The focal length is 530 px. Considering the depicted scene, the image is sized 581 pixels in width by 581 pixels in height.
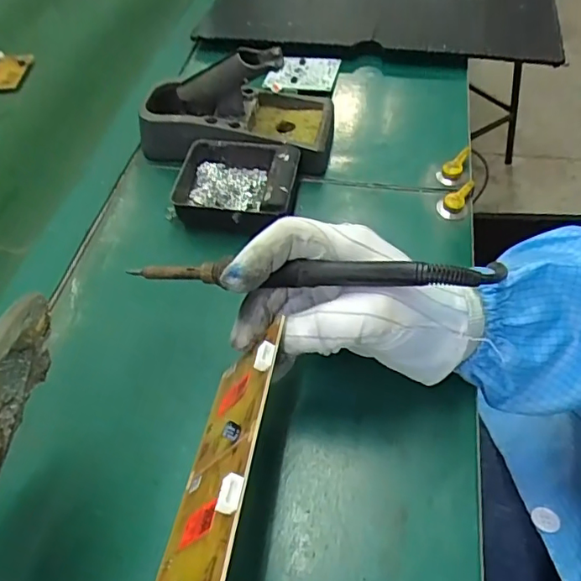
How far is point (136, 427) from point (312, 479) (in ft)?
0.382

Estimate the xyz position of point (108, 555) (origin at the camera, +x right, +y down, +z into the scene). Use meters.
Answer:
(-0.098, 0.143, 0.284)

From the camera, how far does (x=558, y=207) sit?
1.448 meters

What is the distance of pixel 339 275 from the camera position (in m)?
0.276

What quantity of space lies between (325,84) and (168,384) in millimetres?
349

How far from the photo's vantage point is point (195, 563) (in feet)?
0.664

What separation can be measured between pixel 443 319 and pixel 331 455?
105 millimetres

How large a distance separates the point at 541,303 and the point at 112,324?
287 mm

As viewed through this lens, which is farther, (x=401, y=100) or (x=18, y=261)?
(x=401, y=100)

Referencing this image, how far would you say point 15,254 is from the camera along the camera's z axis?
1.417ft

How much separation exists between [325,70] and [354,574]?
1.558 ft

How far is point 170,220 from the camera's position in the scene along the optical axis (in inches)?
17.14

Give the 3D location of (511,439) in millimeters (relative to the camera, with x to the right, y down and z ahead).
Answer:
(188, 127, 447)

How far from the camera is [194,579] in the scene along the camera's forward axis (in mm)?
196

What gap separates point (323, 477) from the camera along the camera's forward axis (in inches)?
11.94

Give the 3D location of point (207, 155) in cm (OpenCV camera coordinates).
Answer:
(-7.2, -11.8, 46.0)

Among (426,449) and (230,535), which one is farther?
(426,449)

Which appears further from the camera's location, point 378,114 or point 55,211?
point 378,114

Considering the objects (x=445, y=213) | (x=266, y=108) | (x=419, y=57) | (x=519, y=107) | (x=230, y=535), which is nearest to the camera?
(x=230, y=535)

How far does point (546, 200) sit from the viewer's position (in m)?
1.440

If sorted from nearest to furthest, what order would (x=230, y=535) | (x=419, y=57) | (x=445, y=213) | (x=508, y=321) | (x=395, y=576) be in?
(x=230, y=535), (x=395, y=576), (x=508, y=321), (x=445, y=213), (x=419, y=57)

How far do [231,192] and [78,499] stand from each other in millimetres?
251

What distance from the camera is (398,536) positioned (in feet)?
0.934
